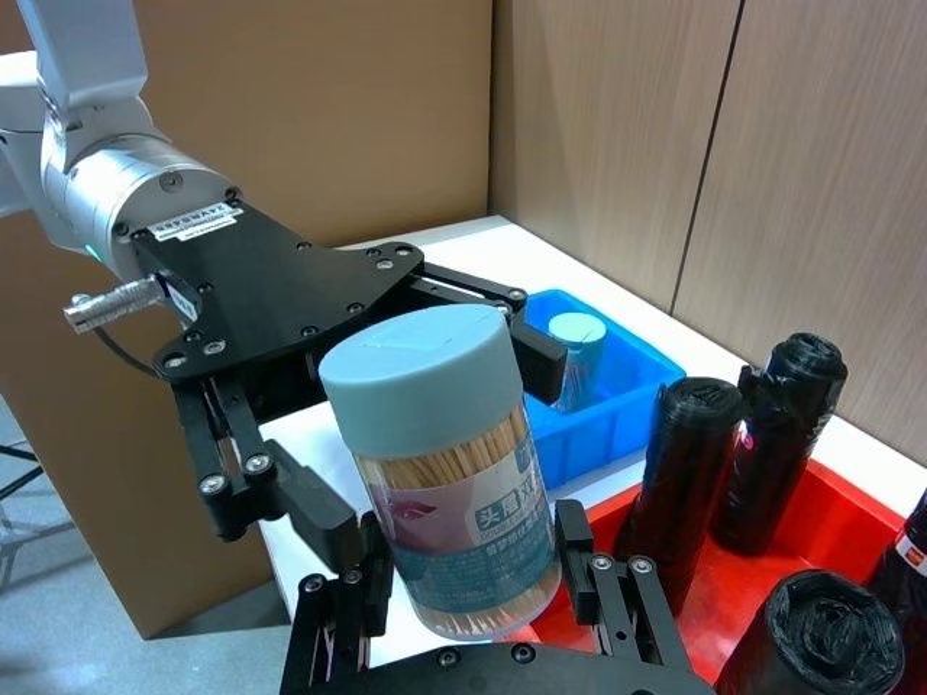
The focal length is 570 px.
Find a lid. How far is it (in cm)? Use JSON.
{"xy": [416, 384], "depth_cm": 11.8}
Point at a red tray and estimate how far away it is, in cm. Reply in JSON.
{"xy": [835, 529], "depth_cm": 36.4}
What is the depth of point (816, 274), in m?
0.51
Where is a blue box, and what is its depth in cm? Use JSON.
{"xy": [577, 442], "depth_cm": 42.6}
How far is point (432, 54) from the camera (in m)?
0.76
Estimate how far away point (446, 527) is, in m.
0.13
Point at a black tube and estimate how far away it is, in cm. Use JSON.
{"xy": [821, 636], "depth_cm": 18.3}
